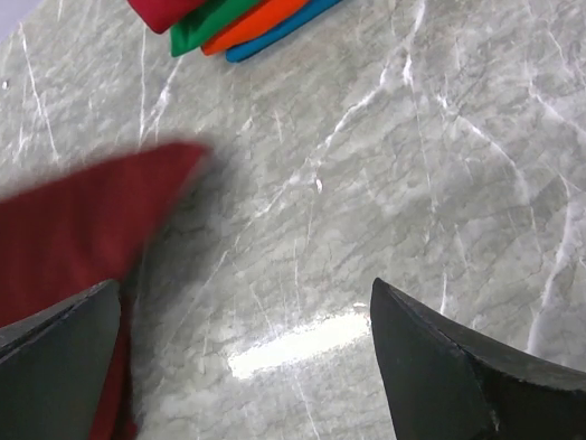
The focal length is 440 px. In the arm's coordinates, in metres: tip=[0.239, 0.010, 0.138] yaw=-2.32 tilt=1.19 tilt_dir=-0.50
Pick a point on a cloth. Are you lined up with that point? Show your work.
Cloth: at (290, 24)
Spot straight below the gripper: (371, 316)
Gap right in the image ~ -0.045 m
Gap up in the image ~ 0.217 m
Image right, in the arm's axes = (cos(yaw), sin(yaw)) = (cos(-2.32), sin(-2.32)) = (-0.681, -0.732)
Image up, in the arm's axes = (-sin(yaw), cos(yaw)) = (0.732, -0.681)
Move = gap right * image right + gap up * image up = -0.045 * (-0.681, -0.732) + 0.217 * (0.732, -0.681) = (0.189, -0.115) m
Target = tip + move = (0.239, 0.010) + (0.189, -0.115) = (0.428, -0.105) m
Length of the move = sqrt(0.189**2 + (-0.115)**2) = 0.221 m
Lined up (within 0.02 m)? 0.221 >= 0.02, so no
